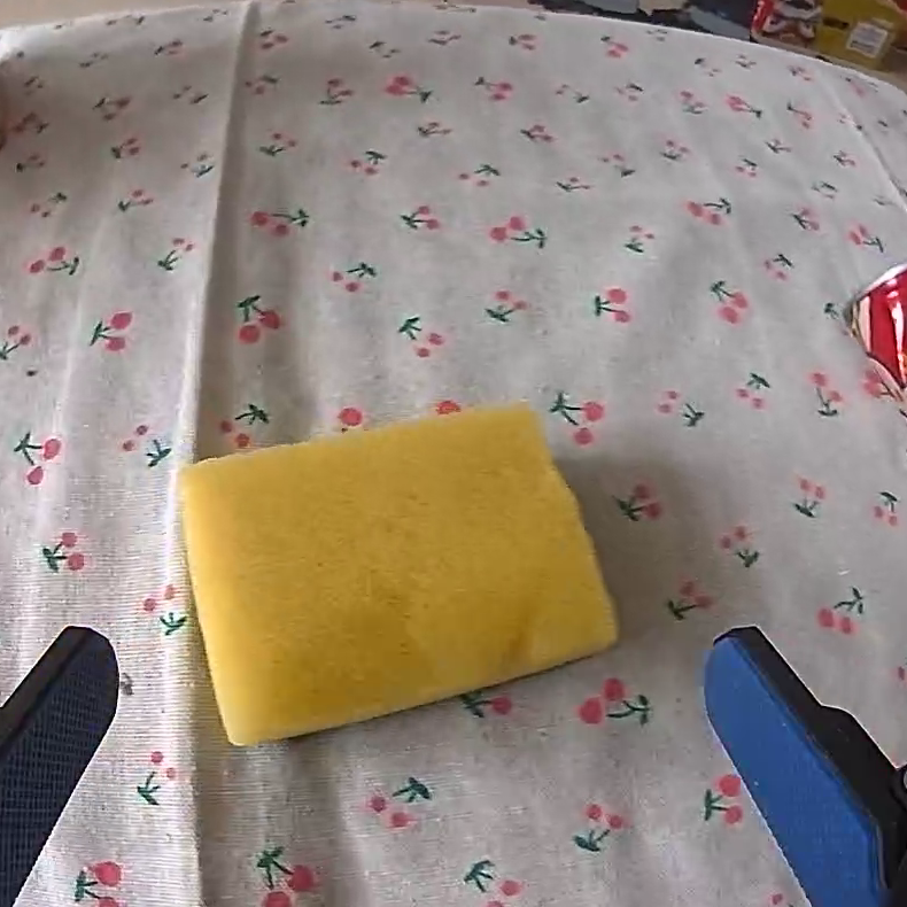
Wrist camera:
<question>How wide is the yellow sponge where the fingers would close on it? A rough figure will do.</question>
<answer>Approximately 8 cm.</answer>
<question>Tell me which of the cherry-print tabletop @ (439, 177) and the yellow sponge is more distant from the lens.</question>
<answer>The cherry-print tabletop.</answer>
